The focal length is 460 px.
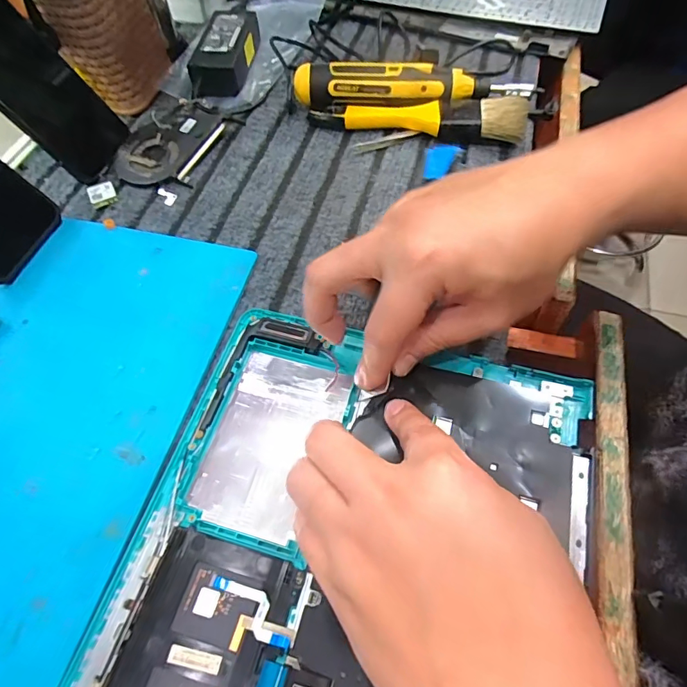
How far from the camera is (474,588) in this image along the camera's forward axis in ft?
0.50

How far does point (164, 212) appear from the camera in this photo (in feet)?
1.25

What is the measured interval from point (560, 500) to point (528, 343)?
123 mm

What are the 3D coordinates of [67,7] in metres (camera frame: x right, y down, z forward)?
(-0.223, -0.271, 0.367)

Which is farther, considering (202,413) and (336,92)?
(336,92)

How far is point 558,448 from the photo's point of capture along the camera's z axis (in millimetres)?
262

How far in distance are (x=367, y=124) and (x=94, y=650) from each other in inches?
16.65

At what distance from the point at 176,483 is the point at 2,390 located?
0.14m

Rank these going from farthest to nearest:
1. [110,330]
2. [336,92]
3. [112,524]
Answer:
1. [336,92]
2. [110,330]
3. [112,524]

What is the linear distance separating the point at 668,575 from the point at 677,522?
3.1 centimetres

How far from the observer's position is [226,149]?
16.49 inches

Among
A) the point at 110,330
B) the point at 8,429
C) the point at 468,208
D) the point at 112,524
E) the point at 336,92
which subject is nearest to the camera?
the point at 468,208

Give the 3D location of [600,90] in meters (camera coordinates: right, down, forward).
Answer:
(0.466, -0.460, 0.827)

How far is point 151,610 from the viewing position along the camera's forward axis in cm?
22.7

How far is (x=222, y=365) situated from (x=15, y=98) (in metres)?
0.70

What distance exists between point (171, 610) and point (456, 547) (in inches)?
6.10

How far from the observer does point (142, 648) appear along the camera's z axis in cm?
21.9

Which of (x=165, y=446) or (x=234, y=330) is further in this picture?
(x=234, y=330)

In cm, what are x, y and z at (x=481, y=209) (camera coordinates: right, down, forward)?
(6.7, -6.5, 22.0)

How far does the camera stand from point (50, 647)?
0.731 ft

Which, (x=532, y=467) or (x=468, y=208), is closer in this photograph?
(x=468, y=208)

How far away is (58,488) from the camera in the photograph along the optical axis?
0.26m

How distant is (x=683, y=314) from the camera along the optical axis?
3.903 ft
